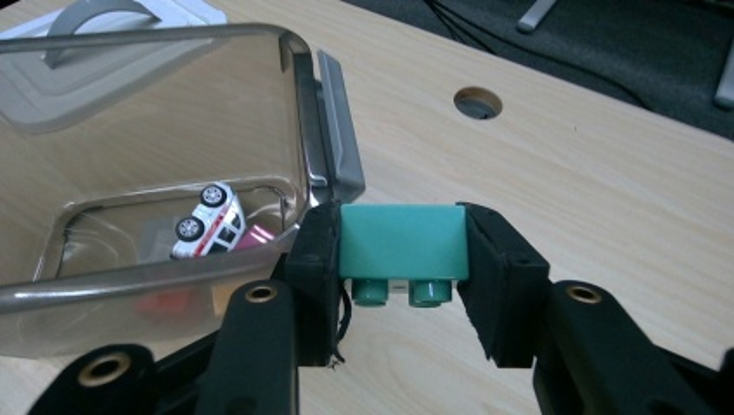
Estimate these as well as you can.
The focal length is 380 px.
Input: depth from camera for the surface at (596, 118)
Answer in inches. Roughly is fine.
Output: About 15 in
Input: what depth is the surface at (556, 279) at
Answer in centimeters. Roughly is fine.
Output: About 28 cm
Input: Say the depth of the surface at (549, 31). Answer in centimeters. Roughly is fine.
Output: About 157 cm
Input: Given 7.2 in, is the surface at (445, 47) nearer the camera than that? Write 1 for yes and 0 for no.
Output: 0
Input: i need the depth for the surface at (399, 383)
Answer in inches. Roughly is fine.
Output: About 9 in
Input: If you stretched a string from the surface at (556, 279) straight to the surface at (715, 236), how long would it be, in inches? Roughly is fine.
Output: About 6 in
